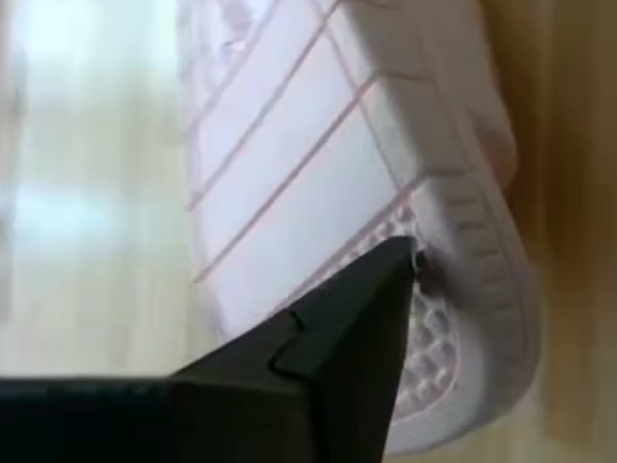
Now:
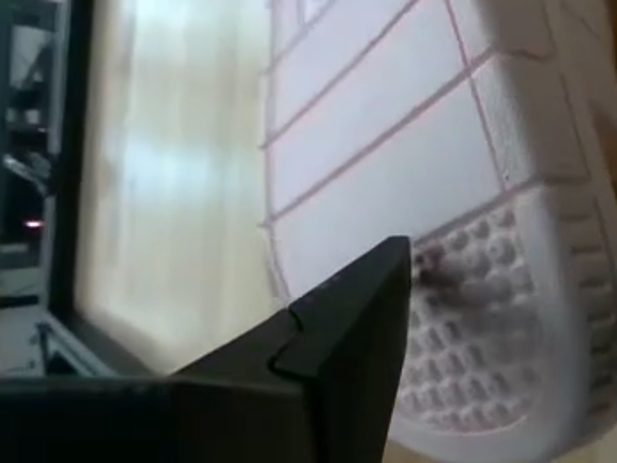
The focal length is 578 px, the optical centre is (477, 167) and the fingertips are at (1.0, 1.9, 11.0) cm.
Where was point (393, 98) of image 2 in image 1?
[299, 139]
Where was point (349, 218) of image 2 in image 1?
[275, 253]
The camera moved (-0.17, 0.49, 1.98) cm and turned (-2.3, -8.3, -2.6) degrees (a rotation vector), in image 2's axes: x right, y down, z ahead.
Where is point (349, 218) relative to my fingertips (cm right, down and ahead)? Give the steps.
Same point in image 1: (275, 253)
Lens distortion: small, but there's too little parallax to triangulate reliably
Estimated depth ≈ 13.3 cm
Right of the camera = (x - centre x) * depth / focal length = (349 - 477) * 13.3 / 578 = -2.9 cm
Down from the camera = (y - centre y) * depth / focal length = (218 - 167) * 13.3 / 578 = 1.2 cm
From the fingertips = (right, down, depth) - fingertips = (-2.9, 1.2, 13.3) - (1.0, 1.9, 11.0) = (-3.9, -0.7, 2.3) cm
Between the fingers? no
